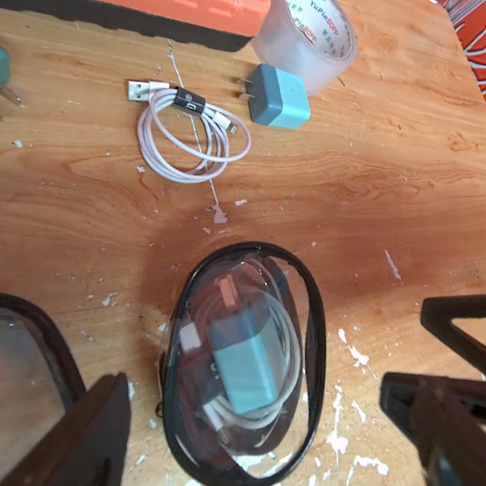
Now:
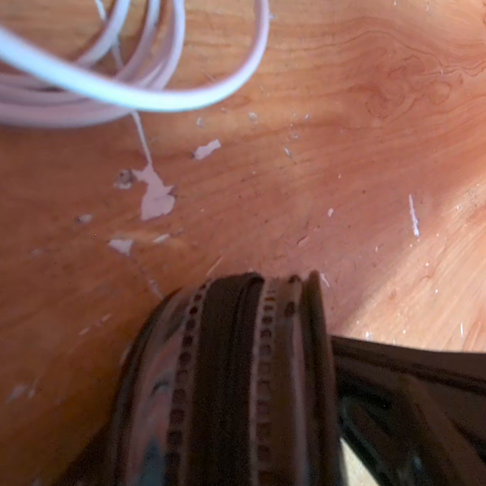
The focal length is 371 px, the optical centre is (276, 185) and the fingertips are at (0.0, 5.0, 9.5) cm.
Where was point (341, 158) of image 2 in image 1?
[318, 217]
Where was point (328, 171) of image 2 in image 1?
[309, 222]
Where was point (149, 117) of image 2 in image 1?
[216, 187]
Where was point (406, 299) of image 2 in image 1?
[395, 321]
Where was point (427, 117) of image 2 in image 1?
[395, 204]
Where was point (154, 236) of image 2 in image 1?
[219, 230]
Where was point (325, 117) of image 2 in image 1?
[304, 196]
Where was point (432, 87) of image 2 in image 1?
[398, 187]
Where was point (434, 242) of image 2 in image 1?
[422, 289]
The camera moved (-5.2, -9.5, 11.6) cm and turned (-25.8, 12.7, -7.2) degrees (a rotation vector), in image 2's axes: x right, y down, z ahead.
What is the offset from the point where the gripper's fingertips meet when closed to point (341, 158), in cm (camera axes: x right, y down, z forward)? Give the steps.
In image 1: (318, 217)
Lens distortion: small
With the camera's turn undone = (318, 217) rotated by (25.8, -12.7, 7.2) degrees = (241, 43)
Disparity in y = 43 - 158 = -115 px
Pixels from centre = 43 - 185 = -142 px
Depth = (focal length × move down - pixels from centre × move ahead) / disparity = (371 × (-9.5) - (-142) × 11.6) / (-115) = (-3524.5 - (-1647.2)) / (-115) = -1877.3 / (-115) = 16.3 cm
Right of the camera = (x - centre x) × depth / focal length = (341 - 276) × 16.3 / 371 = 2.9 cm
Down from the camera = (y - centre y) × depth / focal length = (158 - 185) × 16.3 / 371 = -1.2 cm
From the fingertips = (right, down, depth) - fingertips = (2.9, -1.2, 16.3) - (0.0, 5.0, 9.5) = (2.9, -6.2, 6.8) cm
Between the fingers? no
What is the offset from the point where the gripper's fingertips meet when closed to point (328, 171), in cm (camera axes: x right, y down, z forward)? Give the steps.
In image 1: (309, 222)
Lens distortion: small
With the camera's turn undone = (309, 222) rotated by (25.8, -12.7, 7.2) degrees = (231, 47)
Disparity in y = 47 - 171 = -124 px
Pixels from centre = 47 - 185 = -138 px
Depth = (focal length × move down - pixels from centre × move ahead) / disparity = (371 × (-9.5) - (-138) × 11.6) / (-124) = (-3524.5 - (-1600.8)) / (-124) = -1923.7 / (-124) = 15.5 cm
Right of the camera = (x - centre x) × depth / focal length = (328 - 276) × 15.5 / 371 = 2.2 cm
Down from the camera = (y - centre y) × depth / focal length = (171 - 185) × 15.5 / 371 = -0.6 cm
From the fingertips = (right, down, depth) - fingertips = (2.2, -0.6, 15.5) - (0.0, 5.0, 9.5) = (2.2, -5.6, 6.0) cm
Between the fingers? no
